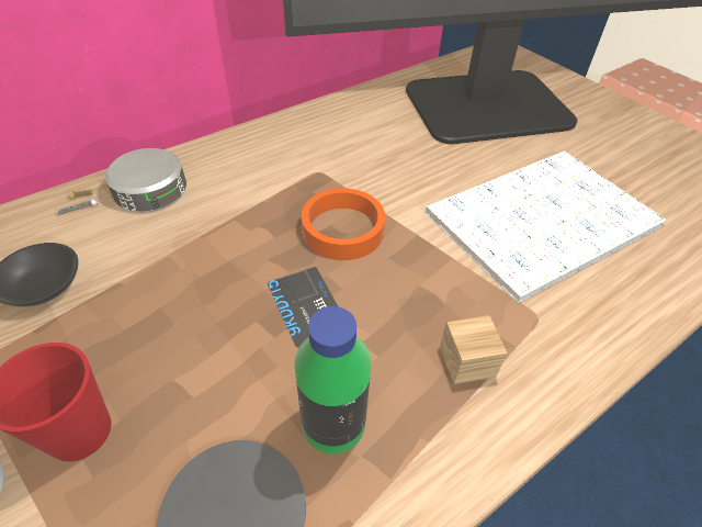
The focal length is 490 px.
The block at pixel 472,349 lies at roughly 40.8 centimeters from the camera.
The depth of the card at pixel 301,300 minus the depth of the point at 297,379 comes out to 15.8 centimeters.
Comparing the point at 258,515 and the monitor at pixel 490,65, the more distant object is the monitor at pixel 490,65.
